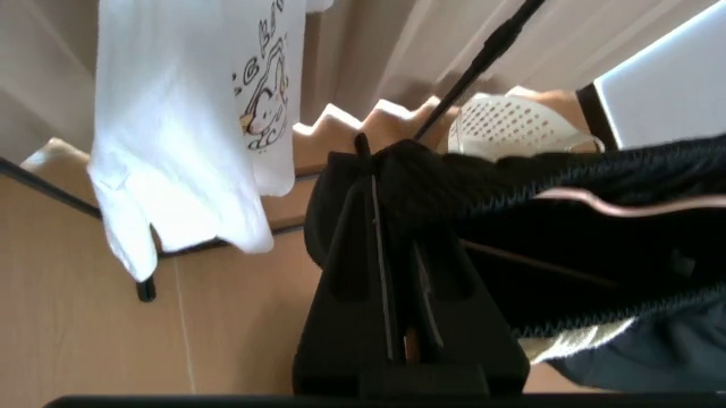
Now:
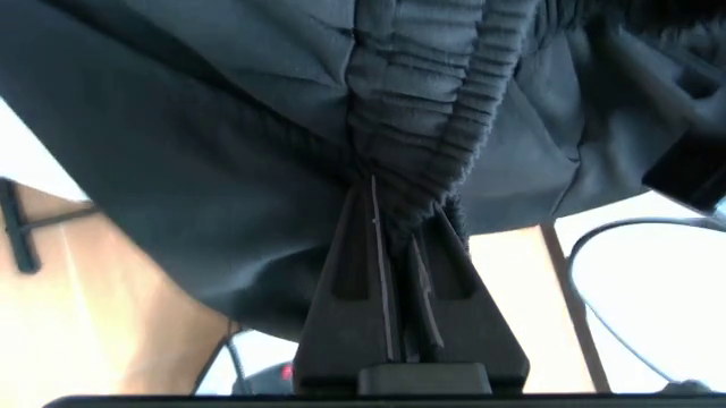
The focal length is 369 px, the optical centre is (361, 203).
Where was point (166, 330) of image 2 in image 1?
[256, 367]
